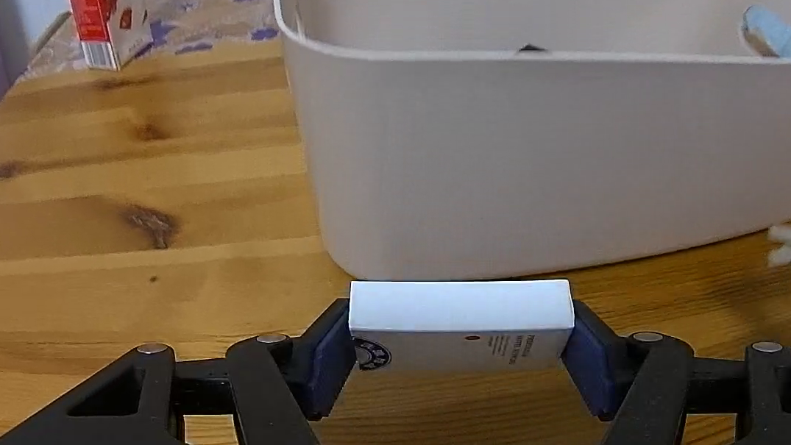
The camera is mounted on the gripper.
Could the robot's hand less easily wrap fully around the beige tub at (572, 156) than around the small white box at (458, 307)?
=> yes
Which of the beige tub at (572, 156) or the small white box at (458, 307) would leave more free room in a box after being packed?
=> the small white box
